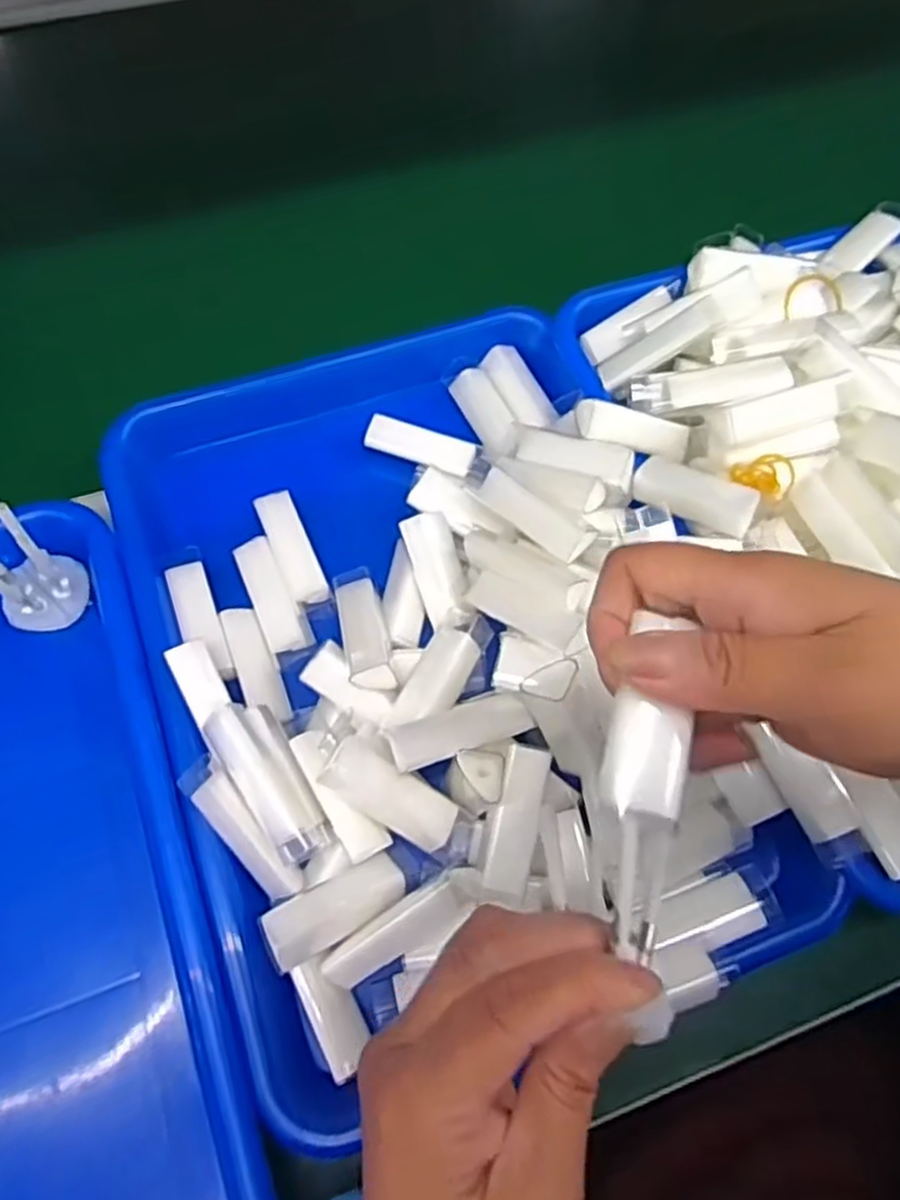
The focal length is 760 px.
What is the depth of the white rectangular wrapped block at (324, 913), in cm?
30.0
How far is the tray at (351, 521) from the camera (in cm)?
33.8
